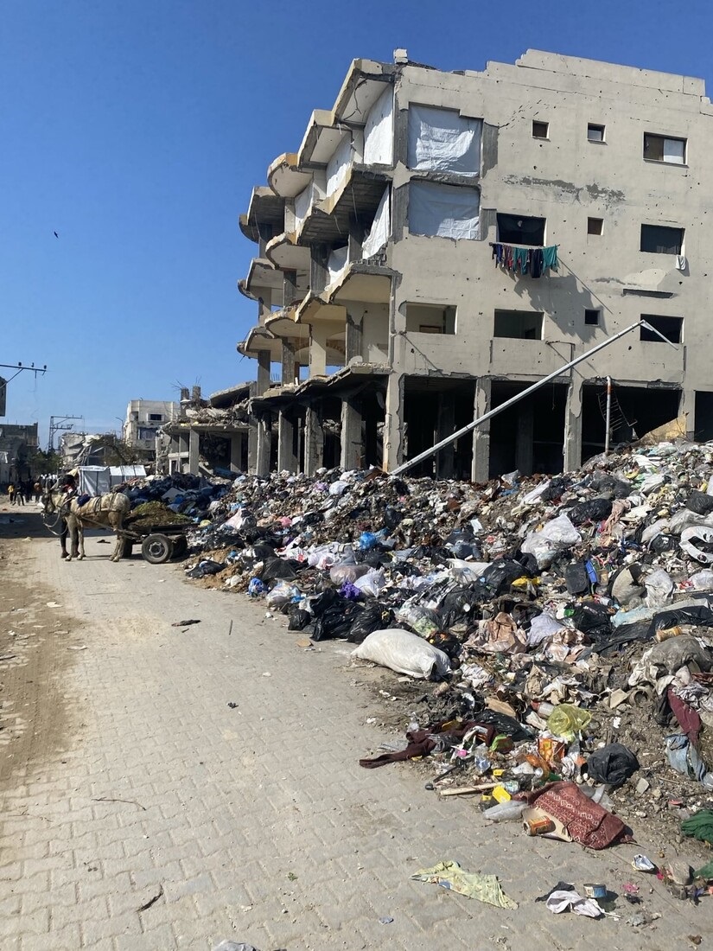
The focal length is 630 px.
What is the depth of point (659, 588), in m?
6.141
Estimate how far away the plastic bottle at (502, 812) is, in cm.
361.1
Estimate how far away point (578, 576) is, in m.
7.125
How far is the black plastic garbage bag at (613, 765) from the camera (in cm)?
390.6
